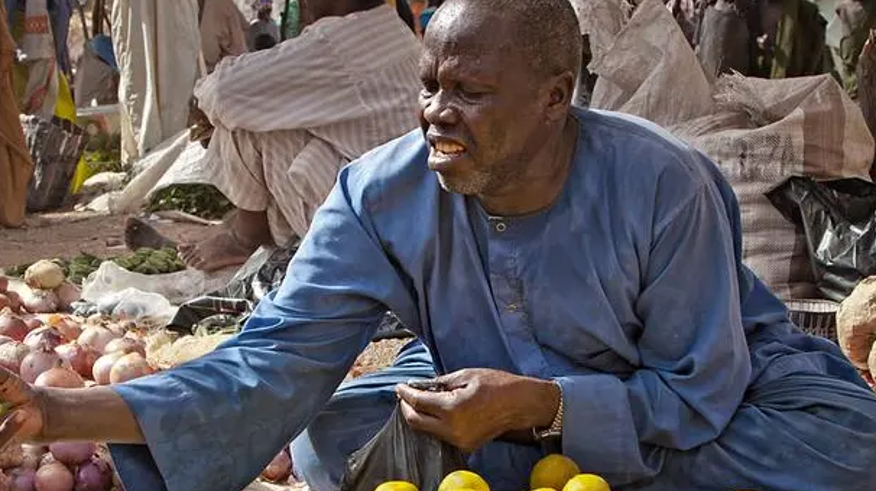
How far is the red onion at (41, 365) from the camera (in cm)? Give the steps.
Opposite edges: (21, 377), (55, 351)
Real size ≈ 13.1 cm
Apparent size = √((55 - 21)² + (377 - 351)²) = 43 px
Focal length ≈ 1340 px
Distance = focal length × real size / apparent size = 1340 × 13.1 / 43 = 408.2 cm
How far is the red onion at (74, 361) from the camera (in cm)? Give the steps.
Opposite edges: (56, 348), (91, 374)
Real size ≈ 14.4 cm
Apparent size = √((91 - 56)² + (374 - 348)²) = 44 px
Distance = focal length × real size / apparent size = 1340 × 14.4 / 44 = 438.5 cm
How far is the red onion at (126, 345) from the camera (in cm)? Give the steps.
Opposite edges: (104, 348), (144, 345)
Real size ≈ 13.5 cm
Apparent size = √((144 - 104)² + (348 - 345)²) = 40 px
Distance = focal length × real size / apparent size = 1340 × 13.5 / 40 = 452.2 cm
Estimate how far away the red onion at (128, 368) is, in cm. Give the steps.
Opposite edges: (108, 381), (152, 368)
Real size ≈ 14.1 cm
Apparent size = √((152 - 108)² + (381 - 368)²) = 46 px
Distance = focal length × real size / apparent size = 1340 × 14.1 / 46 = 410.7 cm
